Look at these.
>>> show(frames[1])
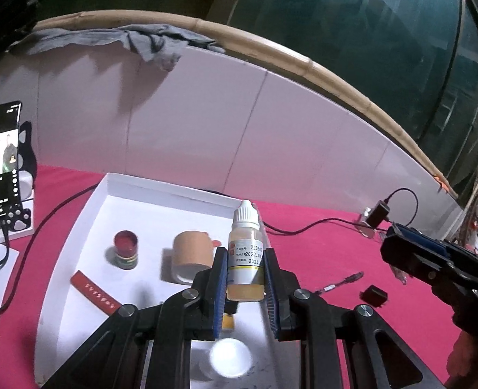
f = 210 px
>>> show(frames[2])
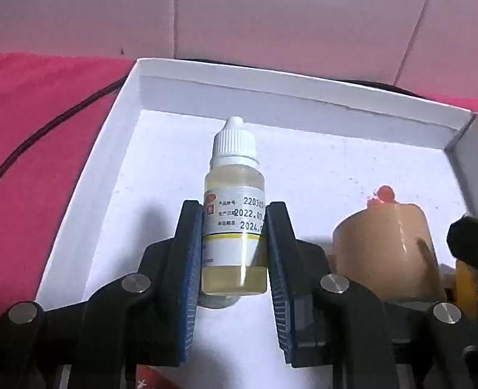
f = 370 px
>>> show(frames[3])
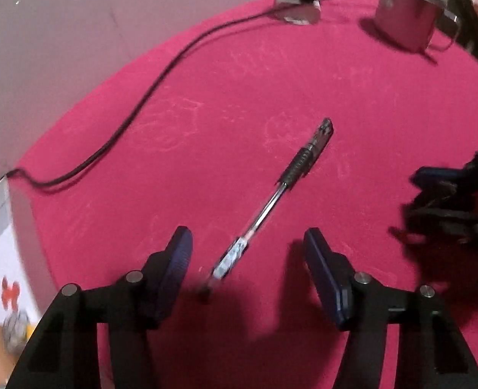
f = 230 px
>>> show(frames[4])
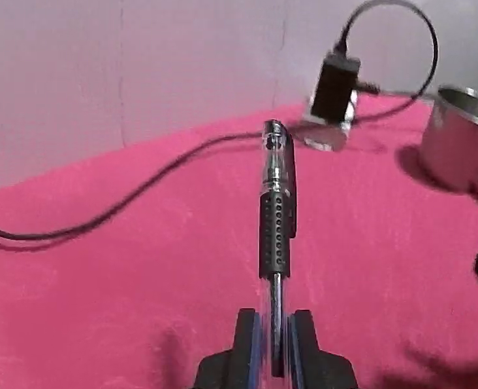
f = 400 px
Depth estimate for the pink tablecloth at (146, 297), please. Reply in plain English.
Relative to the camera, the pink tablecloth at (146, 297) sits at a depth of 253 mm.

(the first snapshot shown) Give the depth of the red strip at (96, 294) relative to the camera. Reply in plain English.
The red strip at (96, 294) has a depth from the camera of 162 mm.

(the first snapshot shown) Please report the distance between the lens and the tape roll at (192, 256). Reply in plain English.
Looking through the camera, the tape roll at (192, 256) is about 214 mm away.

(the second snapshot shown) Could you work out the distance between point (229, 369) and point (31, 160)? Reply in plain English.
distance from point (229, 369) to point (31, 160) is roughly 169 mm

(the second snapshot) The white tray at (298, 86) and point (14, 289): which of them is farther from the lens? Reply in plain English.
Between point (14, 289) and the white tray at (298, 86), the one that lies farther from the camera is the white tray at (298, 86).

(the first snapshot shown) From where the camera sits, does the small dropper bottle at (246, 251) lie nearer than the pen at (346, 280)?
Yes

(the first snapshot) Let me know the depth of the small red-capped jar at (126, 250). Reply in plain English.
In camera coordinates, the small red-capped jar at (126, 250) has a depth of 196 mm.

